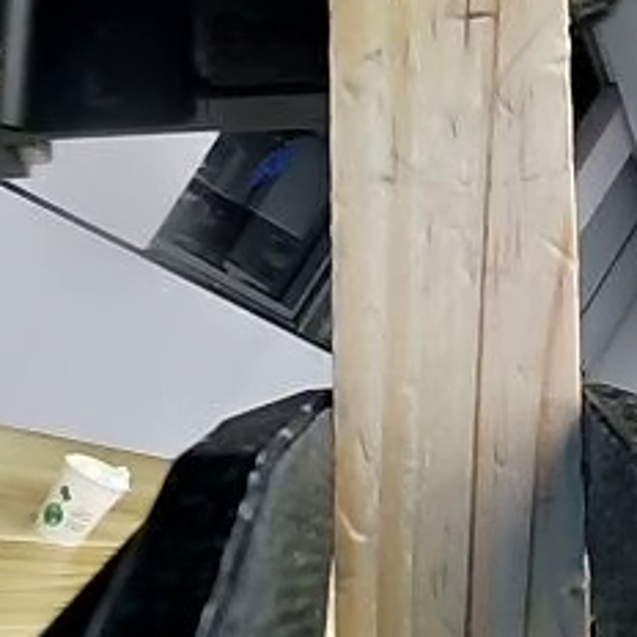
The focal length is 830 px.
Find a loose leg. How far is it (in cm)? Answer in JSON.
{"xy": [454, 111], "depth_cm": 10.1}
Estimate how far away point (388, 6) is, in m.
0.101
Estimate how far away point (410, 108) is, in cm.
10.1
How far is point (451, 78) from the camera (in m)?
0.101
